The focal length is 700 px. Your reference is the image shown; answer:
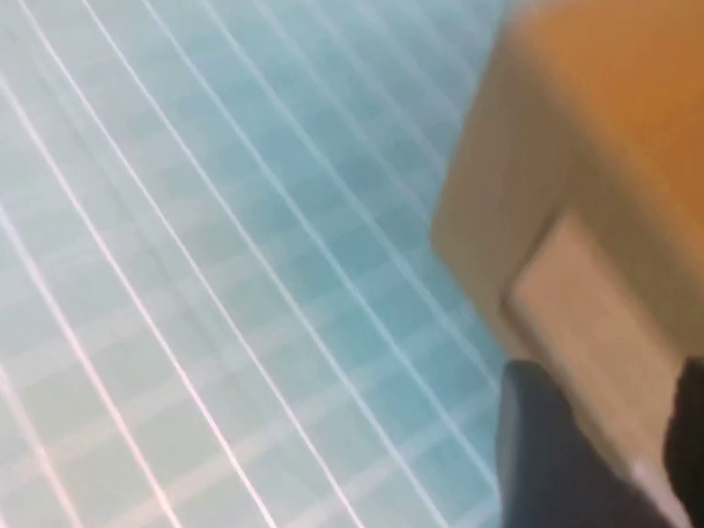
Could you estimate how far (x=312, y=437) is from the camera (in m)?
0.392

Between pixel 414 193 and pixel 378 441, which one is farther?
pixel 414 193

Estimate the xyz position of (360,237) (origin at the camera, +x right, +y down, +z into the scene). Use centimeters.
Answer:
(0.5, -1.8, 46.9)

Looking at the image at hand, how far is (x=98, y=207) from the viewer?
1.462 feet

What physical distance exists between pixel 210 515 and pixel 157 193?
0.687 ft

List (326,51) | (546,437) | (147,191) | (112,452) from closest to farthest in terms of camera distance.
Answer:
1. (546,437)
2. (112,452)
3. (147,191)
4. (326,51)

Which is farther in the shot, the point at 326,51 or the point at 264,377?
the point at 326,51

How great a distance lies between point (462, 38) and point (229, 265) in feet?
0.985

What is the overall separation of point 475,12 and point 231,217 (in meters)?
0.312

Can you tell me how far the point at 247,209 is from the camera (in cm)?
46.5

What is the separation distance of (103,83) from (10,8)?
0.099 meters

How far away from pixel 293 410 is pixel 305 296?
0.250ft

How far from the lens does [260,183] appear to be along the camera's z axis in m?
0.478

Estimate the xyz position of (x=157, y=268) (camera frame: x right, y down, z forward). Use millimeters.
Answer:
(-120, 3, 432)

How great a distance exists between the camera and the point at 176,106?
499 millimetres

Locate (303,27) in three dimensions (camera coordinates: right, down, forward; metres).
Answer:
(-0.039, -0.191, 0.567)

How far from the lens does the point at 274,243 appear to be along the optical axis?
1.495 feet

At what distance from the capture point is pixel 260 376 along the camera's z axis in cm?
40.7

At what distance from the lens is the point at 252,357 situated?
41.2 cm

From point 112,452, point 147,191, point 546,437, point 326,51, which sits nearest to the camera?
point 546,437

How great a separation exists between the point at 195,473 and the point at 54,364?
10.0 cm

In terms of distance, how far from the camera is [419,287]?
18.01 inches

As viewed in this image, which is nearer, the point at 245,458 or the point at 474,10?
the point at 245,458
